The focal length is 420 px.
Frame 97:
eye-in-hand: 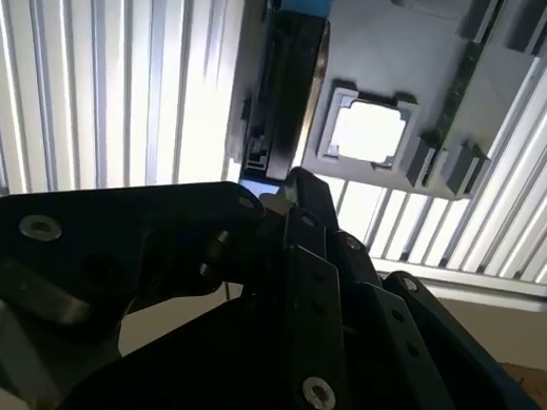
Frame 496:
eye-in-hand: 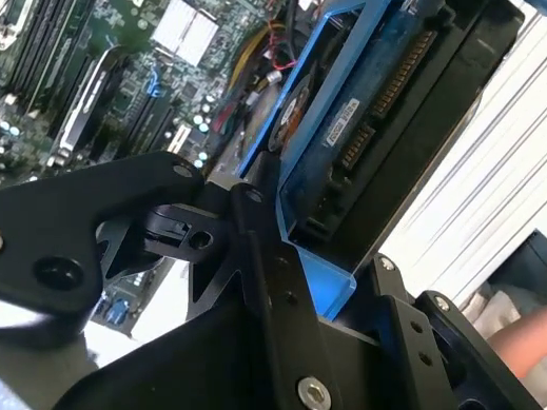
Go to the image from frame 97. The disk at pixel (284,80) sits 15.6 cm from the camera.
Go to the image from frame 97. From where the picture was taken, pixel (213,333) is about 7.6 cm away.
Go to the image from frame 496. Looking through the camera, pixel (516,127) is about 43.1 cm away.
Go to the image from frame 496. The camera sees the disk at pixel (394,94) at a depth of 10.6 cm.
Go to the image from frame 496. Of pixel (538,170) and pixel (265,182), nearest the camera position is pixel (265,182).
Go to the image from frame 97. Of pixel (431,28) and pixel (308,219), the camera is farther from pixel (431,28).
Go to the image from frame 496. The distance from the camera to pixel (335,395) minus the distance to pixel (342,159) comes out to -4.7 cm.
